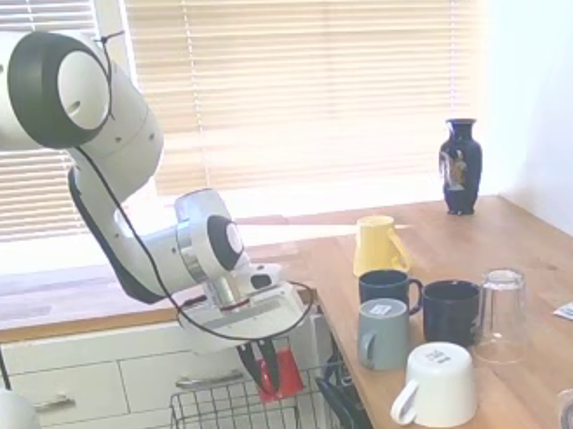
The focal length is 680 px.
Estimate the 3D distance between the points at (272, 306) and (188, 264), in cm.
18.1
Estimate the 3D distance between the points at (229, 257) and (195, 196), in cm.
12.6
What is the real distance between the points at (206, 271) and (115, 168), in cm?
23.2
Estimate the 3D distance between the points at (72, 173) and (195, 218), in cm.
18.9
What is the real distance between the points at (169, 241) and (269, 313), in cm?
21.2
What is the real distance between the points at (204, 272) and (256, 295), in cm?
12.5
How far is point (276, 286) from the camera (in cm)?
109.2
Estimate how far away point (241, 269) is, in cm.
108.7
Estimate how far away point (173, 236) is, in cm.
97.6
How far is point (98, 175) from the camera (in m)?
0.800
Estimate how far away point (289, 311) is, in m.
1.109
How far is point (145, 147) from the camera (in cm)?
79.0
